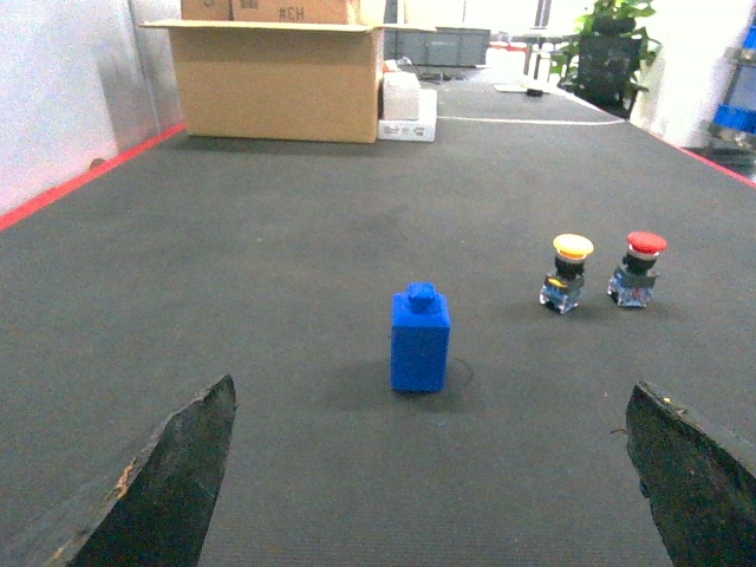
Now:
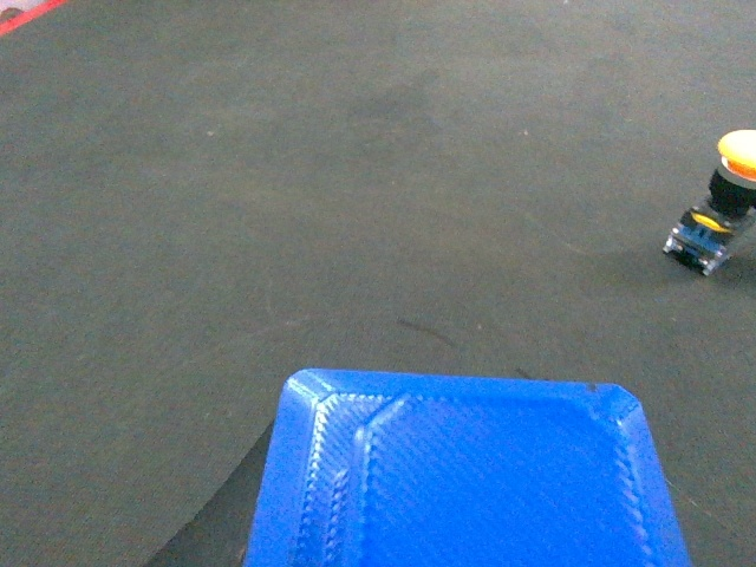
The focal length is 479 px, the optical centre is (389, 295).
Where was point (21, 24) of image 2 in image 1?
[108, 169]
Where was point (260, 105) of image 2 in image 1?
[289, 224]
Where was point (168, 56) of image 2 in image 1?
[219, 192]
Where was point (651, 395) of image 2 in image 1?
[525, 366]
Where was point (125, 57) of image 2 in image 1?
[189, 192]
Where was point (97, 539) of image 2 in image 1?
[233, 426]
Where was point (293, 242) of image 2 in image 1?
[321, 299]
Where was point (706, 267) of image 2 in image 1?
[561, 309]
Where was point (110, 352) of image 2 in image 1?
[220, 350]
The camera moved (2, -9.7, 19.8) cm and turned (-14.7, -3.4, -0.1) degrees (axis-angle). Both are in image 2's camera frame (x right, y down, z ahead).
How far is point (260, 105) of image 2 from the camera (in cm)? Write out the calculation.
In image 1: (289, 224)
Lens distortion: small
With the camera's turn undone = (289, 224) rotated by (14.7, 3.4, 0.1) degrees = (312, 92)
Disparity in x = 312 - 260 = 52 px
Pixels from centre = 312 - 389 = -77 px
Depth = (focal length × move right - pixels from centre × move ahead) / disparity = (479 × 2 - (-77) × 19.8) / 52 = (958 - (-1524.6)) / 52 = 2482.6 / 52 = 47.7 cm
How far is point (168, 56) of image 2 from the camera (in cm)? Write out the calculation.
In image 1: (219, 192)
Lens distortion: small
With the camera's turn undone = (219, 192) rotated by (14.7, 3.4, 0.1) degrees = (236, 56)
Disparity in x = 236 - 168 = 68 px
Pixels from centre = 236 - 389 = -153 px
Depth = (focal length × move right - pixels from centre × move ahead) / disparity = (479 × 2 - (-153) × 19.8) / 68 = (958 - (-3029.4)) / 68 = 3987.4 / 68 = 58.6 cm
